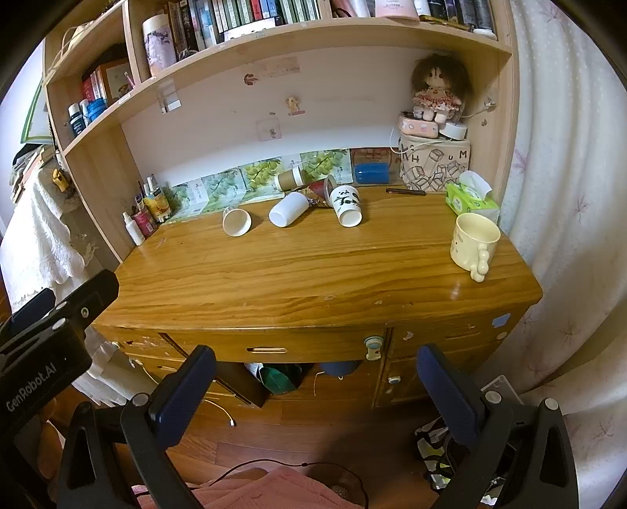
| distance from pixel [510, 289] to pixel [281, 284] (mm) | 445 |
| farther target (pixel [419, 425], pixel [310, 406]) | pixel [310, 406] |
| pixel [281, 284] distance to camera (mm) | 447 |
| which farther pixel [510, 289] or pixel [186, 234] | pixel [186, 234] |
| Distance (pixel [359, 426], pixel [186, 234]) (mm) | 951 |
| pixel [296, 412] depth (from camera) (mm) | 918 |
